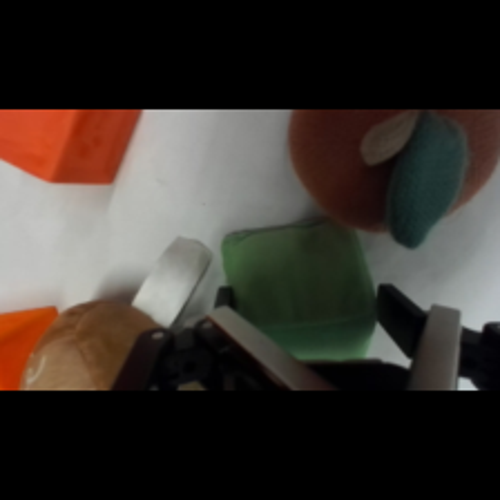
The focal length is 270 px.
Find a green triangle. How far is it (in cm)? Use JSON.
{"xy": [300, 289], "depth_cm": 14.1}
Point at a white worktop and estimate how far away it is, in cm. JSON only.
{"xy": [206, 184], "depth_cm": 16.5}
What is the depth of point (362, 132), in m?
0.095
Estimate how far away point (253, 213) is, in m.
0.168
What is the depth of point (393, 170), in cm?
9.8
